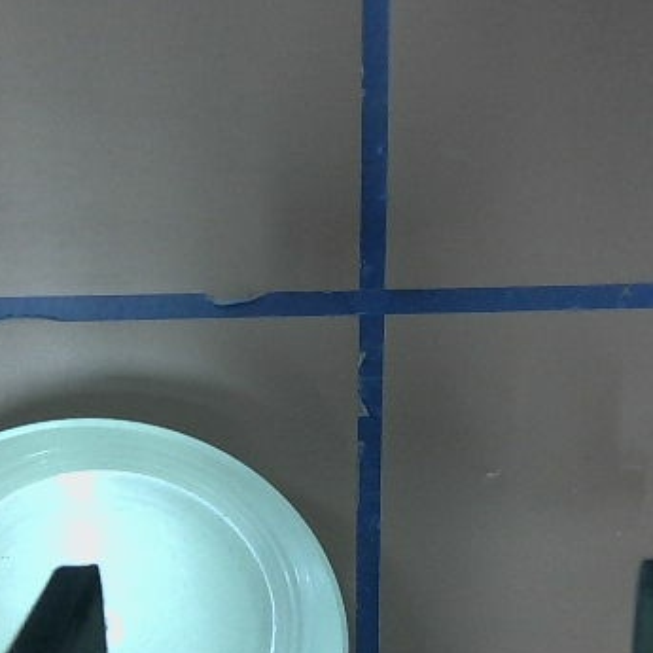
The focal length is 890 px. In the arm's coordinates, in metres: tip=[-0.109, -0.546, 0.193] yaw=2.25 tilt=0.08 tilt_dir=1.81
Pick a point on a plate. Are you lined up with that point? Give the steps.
Plate: at (224, 610)
Spot straight below the gripper: (309, 355)
Offset right in the picture ≈ -0.038 m
Offset up in the picture ≈ -0.106 m
Picture right, in the arm's axes = (cos(yaw), sin(yaw)) = (cos(2.25), sin(2.25)) = (-0.628, 0.778)
Picture up, in the arm's axes = (-sin(yaw), cos(yaw)) = (-0.778, -0.628)
Move = offset right × picture right + offset up × picture up = -0.038 × (-0.628, 0.778) + (-0.106) × (-0.778, -0.628) = (0.106, 0.037) m
Goal = tip + move = (-0.109, -0.546) + (0.106, 0.037) = (-0.003, -0.509) m
Length of the move = √(0.106² + 0.037²) = 0.112 m
Lined up (within 0.02 m)? 0.112 ≥ 0.02, so no
